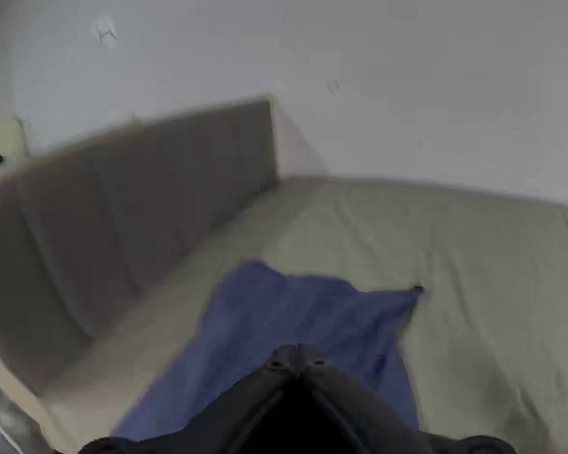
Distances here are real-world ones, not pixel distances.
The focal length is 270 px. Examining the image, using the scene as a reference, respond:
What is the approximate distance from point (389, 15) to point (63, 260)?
1185 millimetres

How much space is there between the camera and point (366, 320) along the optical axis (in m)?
0.411

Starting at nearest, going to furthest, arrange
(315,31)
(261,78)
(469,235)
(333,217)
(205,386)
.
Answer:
(205,386) → (469,235) → (333,217) → (315,31) → (261,78)

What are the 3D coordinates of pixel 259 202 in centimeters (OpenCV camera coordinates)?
(-8.3, -8.5, 93.7)

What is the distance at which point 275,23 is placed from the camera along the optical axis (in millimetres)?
917

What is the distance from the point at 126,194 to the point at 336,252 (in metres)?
0.469

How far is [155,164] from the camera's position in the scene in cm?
55.2

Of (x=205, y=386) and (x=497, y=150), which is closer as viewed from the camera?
(x=205, y=386)

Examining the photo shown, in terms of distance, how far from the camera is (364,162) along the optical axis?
3.508ft

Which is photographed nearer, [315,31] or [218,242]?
[218,242]

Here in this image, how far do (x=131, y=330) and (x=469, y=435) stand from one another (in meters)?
0.578

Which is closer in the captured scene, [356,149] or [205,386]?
[205,386]

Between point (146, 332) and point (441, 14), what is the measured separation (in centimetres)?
128.1

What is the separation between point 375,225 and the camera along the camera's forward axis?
0.714m

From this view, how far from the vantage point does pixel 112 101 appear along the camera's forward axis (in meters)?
1.411

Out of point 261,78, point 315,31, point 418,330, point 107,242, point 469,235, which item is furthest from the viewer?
point 261,78

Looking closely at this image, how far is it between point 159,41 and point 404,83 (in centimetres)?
119.4

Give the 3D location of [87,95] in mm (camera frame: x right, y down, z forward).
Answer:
(-1378, -927, 1465)

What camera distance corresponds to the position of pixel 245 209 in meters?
0.888

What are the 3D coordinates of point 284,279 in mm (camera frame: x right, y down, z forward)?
(1, 105, 543)

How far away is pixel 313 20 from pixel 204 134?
0.660 m

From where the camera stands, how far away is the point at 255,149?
94.5 centimetres

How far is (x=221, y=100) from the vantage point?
1.170 meters
